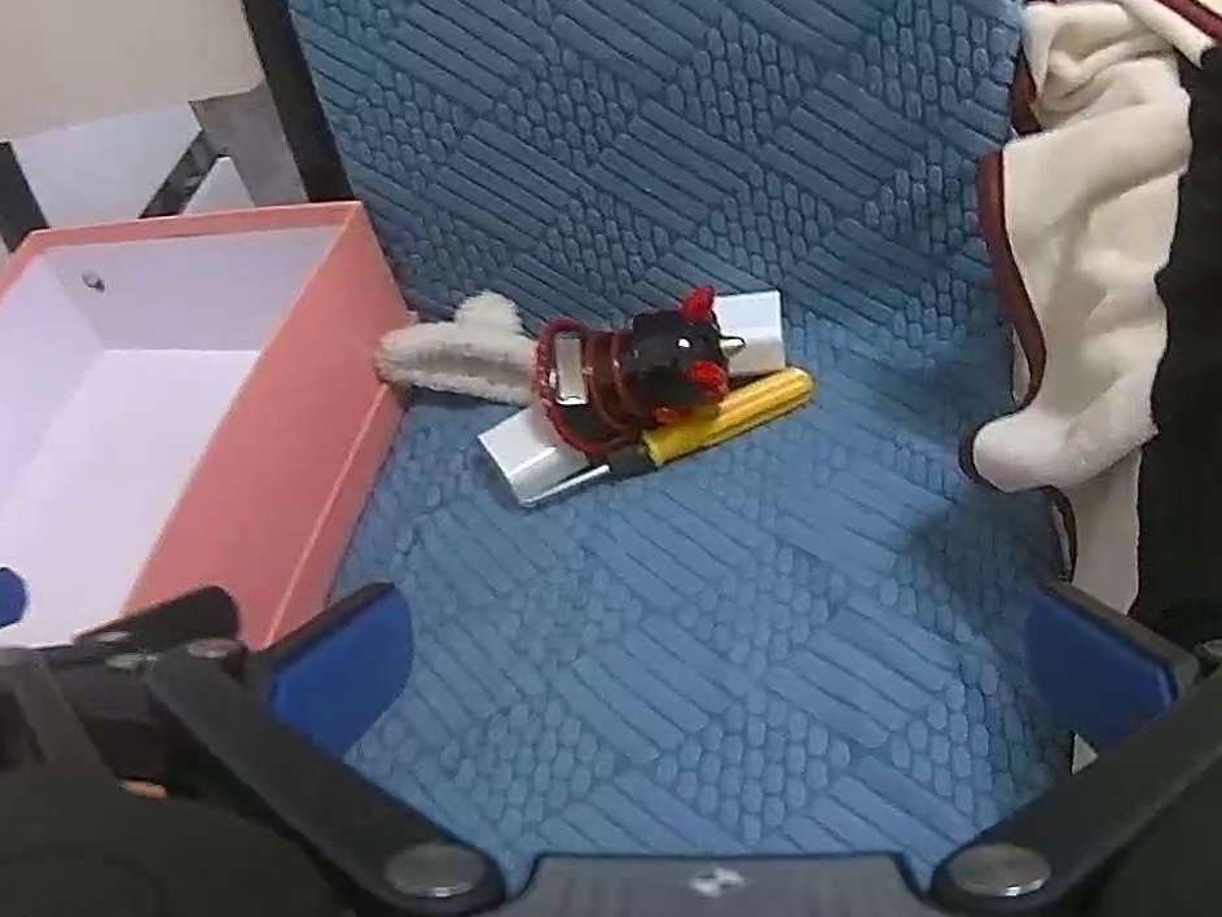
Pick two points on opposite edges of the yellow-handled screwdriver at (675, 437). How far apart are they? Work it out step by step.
Physical size ~ 16.5 cm
Edges: (533, 500), (812, 378)
Size in the image = sqrt((812 - 533)**2 + (500 - 378)**2) = 305 px
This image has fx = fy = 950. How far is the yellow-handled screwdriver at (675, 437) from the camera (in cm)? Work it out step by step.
Distance = focal length * physical size / size in the image = 950 * 16.5 / 305 = 51.4 cm
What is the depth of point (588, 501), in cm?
50.0
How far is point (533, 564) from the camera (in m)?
0.48
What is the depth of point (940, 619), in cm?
41.8
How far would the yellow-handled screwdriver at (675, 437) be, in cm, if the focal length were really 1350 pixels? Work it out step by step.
Distance = focal length * physical size / size in the image = 1350 * 16.5 / 305 = 73.0 cm
